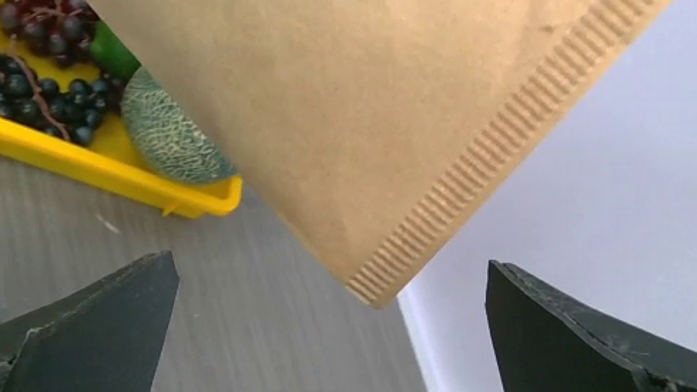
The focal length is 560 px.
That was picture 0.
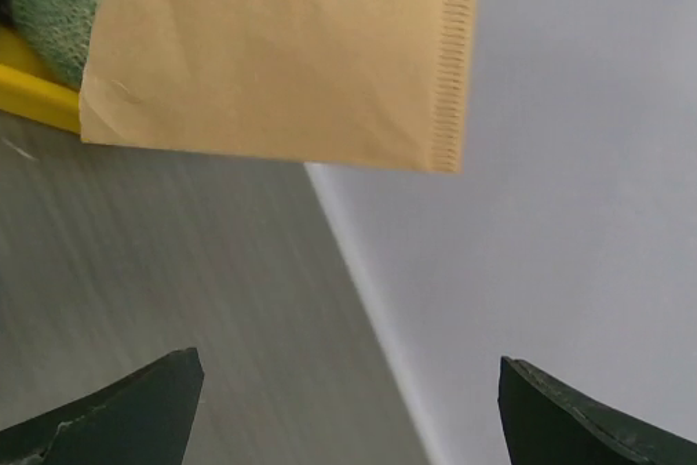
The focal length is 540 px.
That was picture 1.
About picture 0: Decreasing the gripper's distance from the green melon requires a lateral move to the left.
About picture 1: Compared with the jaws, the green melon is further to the left in the image.
